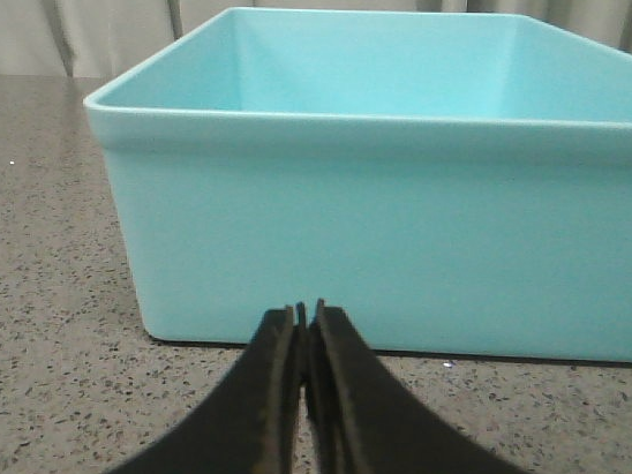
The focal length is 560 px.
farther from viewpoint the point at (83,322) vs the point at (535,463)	the point at (83,322)
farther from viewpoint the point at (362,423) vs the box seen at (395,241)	the box seen at (395,241)
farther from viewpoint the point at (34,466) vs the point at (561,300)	the point at (561,300)
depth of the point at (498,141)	0.180m
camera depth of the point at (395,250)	0.205m
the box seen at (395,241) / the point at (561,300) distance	0.066m
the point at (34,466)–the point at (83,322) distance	0.075m
